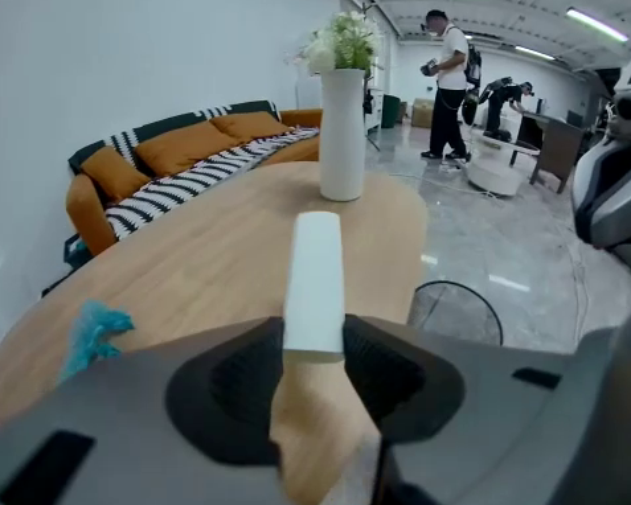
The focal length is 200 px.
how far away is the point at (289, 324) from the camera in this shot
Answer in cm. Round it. 10
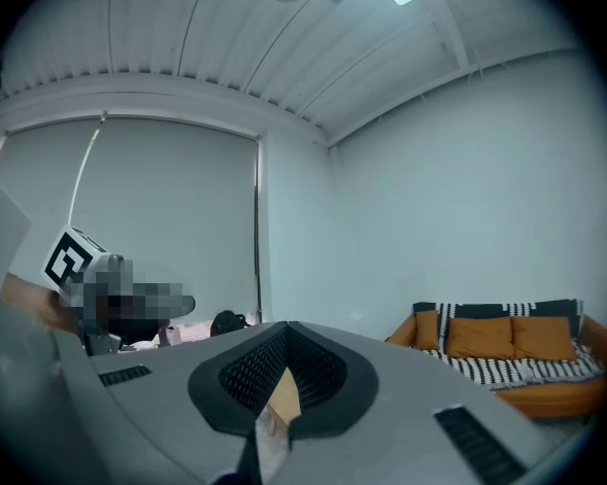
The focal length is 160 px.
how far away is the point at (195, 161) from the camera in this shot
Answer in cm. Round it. 116
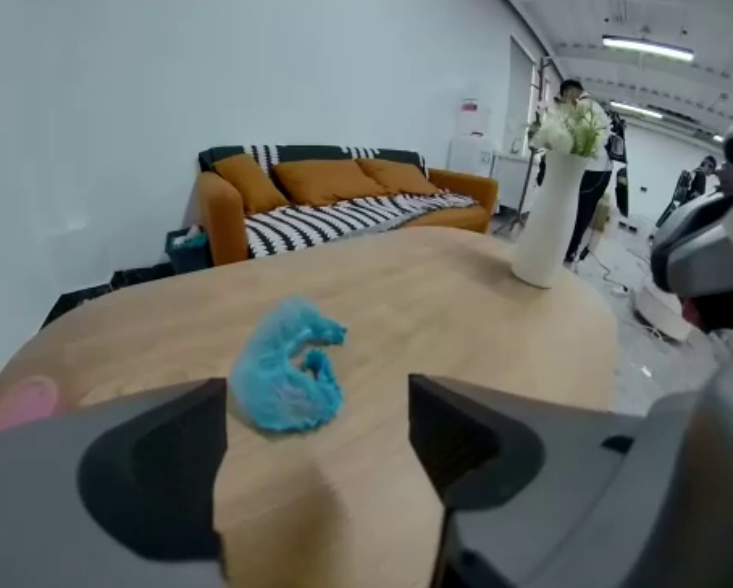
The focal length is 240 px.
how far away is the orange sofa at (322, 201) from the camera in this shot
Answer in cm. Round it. 95
